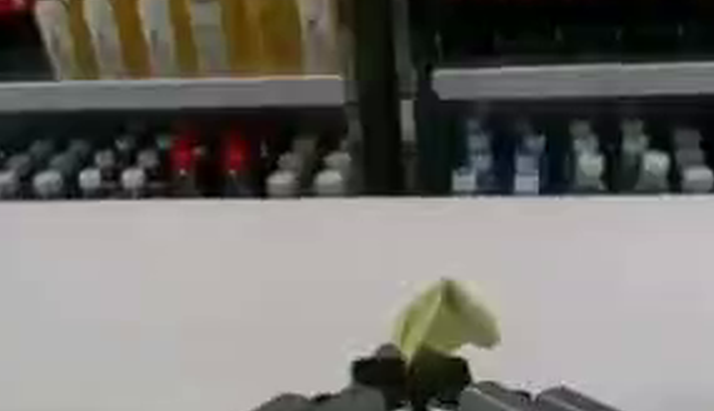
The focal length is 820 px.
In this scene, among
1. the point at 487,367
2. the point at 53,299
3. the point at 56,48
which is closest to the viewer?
the point at 487,367

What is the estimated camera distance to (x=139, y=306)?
1.539 feet

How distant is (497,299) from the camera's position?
0.444 m

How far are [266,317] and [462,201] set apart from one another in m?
0.165

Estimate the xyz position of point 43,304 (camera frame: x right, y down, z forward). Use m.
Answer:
(-0.181, 0.057, 0.481)

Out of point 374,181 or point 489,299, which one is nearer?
point 489,299

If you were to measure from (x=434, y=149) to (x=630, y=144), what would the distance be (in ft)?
0.912

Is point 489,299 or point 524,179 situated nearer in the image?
point 489,299

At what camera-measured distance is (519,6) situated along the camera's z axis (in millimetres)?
994

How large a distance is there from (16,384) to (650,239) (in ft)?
1.180

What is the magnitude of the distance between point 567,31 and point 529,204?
1.740 ft

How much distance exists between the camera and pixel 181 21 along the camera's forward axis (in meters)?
1.072

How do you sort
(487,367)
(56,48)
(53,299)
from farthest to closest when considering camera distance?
(56,48)
(53,299)
(487,367)

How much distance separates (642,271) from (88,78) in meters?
0.883

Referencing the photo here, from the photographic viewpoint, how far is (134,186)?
3.848 ft

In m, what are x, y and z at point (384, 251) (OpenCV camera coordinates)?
(0.017, 0.028, 0.498)

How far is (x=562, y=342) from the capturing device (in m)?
0.405

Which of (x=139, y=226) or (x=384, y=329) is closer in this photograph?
(x=384, y=329)

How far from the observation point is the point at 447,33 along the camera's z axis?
3.330 ft

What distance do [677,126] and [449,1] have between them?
40.2cm

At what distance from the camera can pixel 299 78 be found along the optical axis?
40.76 inches

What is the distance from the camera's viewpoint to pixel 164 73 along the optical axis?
110.0cm

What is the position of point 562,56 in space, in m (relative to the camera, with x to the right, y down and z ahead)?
(0.254, -0.184, 0.998)
